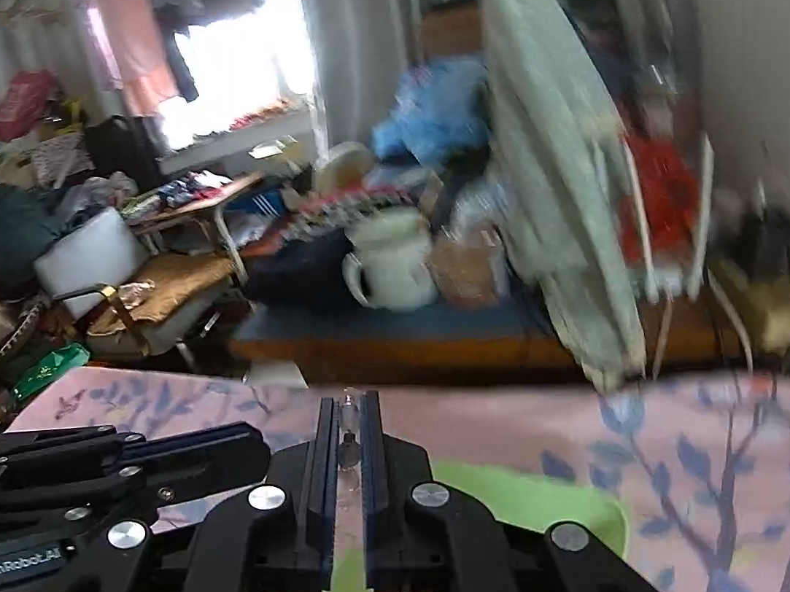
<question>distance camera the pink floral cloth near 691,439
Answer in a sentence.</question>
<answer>It's 11.1 in away.</answer>
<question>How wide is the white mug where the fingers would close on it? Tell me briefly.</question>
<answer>3.7 in</answer>
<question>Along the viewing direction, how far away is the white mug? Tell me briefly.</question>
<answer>18.5 in from the camera.</answer>
